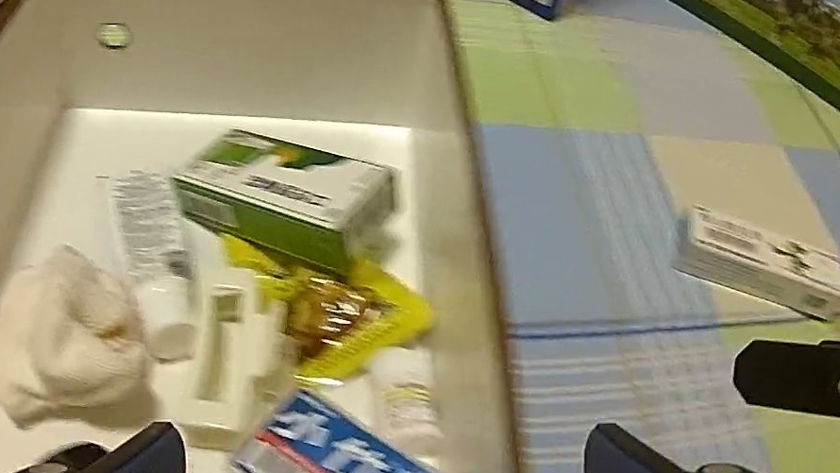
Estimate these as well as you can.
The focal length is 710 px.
Prompt: Does the green carton @ (x=284, y=199) lie within pixel columns 0 to width / 2?
Options: yes | no
Response: yes

Prompt: To move the green carton @ (x=284, y=199) farther from the middle of the picture, which way would it have to go, right or left?
Options: left | right
Response: left

